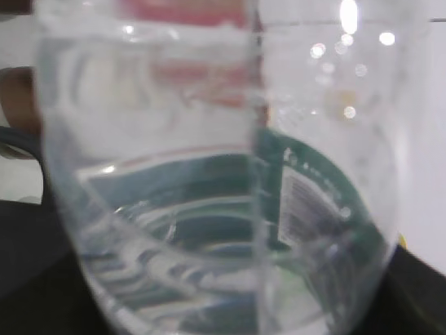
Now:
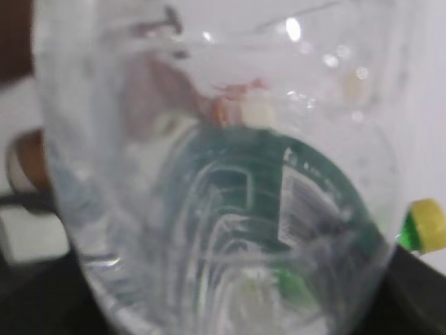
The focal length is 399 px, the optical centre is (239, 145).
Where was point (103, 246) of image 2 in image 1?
on the gripper
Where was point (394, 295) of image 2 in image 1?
on the gripper
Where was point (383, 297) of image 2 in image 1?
on the gripper
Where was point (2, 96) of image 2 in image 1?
out of view
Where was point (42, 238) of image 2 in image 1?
[3, 181]
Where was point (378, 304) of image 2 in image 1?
on the gripper
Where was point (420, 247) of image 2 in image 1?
hidden
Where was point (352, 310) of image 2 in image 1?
on the gripper
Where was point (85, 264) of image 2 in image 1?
on the gripper
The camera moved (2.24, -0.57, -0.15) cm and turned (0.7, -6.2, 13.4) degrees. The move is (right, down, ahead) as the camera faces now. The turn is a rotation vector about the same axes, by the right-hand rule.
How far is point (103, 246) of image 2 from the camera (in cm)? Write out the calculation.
In image 1: it moves with the camera, so can't triangulate
Estimated depth: about 8.9 cm
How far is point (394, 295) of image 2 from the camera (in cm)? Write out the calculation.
In image 1: it moves with the camera, so can't triangulate
Estimated depth: about 7.2 cm
